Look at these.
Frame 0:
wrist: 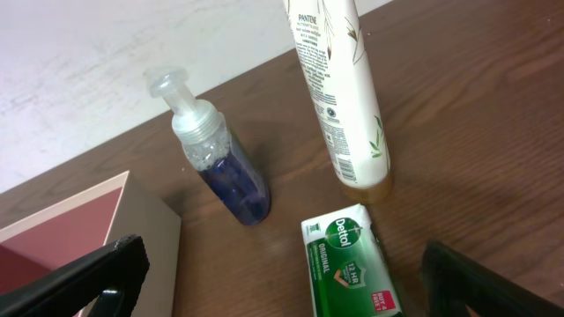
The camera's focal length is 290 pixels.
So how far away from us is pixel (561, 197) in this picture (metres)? Approx. 0.208 m
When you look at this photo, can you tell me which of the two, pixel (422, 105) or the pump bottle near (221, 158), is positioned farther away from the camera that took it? Pixel (422, 105)
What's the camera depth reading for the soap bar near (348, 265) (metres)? Approx. 0.204 m
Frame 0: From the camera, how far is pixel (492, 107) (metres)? Approx. 0.288 m
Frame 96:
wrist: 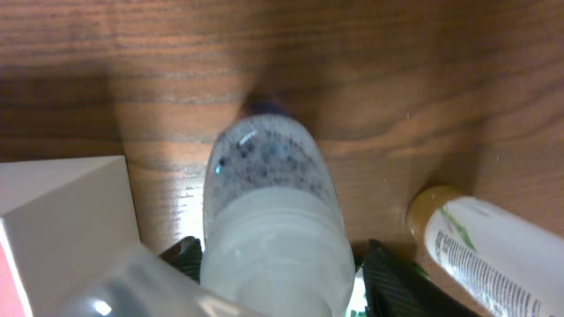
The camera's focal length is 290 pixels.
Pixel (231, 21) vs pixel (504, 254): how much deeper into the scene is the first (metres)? Approx. 0.040 m
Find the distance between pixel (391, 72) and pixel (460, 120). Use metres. Approx. 0.060 m
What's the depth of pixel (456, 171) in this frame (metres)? Approx. 0.203 m
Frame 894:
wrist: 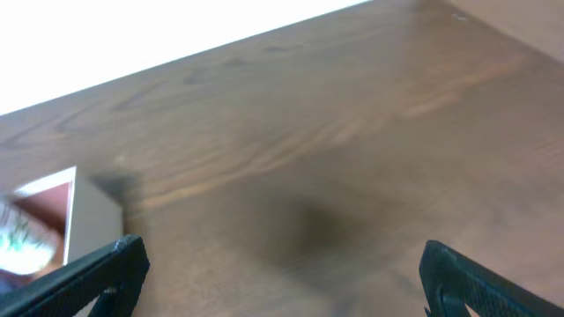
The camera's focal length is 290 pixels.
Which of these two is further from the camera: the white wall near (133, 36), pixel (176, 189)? The white wall near (133, 36)
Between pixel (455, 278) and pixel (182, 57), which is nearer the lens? Pixel (455, 278)
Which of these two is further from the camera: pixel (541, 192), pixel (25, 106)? Pixel (25, 106)
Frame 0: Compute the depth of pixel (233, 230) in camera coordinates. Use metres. Approx. 0.306 m
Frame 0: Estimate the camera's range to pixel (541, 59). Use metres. Approx. 0.309 m
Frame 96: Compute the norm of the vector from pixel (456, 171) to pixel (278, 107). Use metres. Approx. 0.135 m
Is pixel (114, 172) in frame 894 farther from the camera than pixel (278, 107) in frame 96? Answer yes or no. Yes
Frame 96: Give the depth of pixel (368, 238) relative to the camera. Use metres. Approx. 0.211 m
